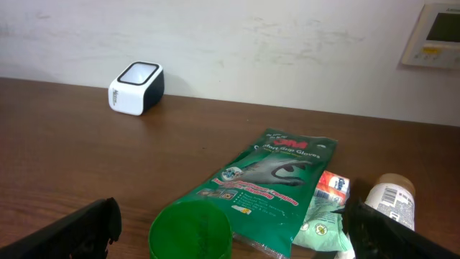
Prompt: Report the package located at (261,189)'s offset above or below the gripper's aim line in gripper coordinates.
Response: In the end effector's frame, the vertical correction needed to align with the package located at (261,189) is 11.1 centimeters down.

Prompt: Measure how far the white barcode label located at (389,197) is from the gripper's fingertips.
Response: Straight-line range from the fingertips to the white barcode label located at (389,197): 28.0 centimeters.

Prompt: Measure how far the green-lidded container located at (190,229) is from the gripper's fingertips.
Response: Straight-line range from the fingertips to the green-lidded container located at (190,229): 10.9 centimeters.

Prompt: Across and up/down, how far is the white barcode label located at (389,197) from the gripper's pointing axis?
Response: Aligning the claw with the white barcode label located at (389,197) in the gripper's frame takes 19.8 centimeters right and 12.4 centimeters down.

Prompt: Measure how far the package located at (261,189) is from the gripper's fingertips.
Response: Straight-line range from the fingertips to the package located at (261,189): 19.3 centimeters.

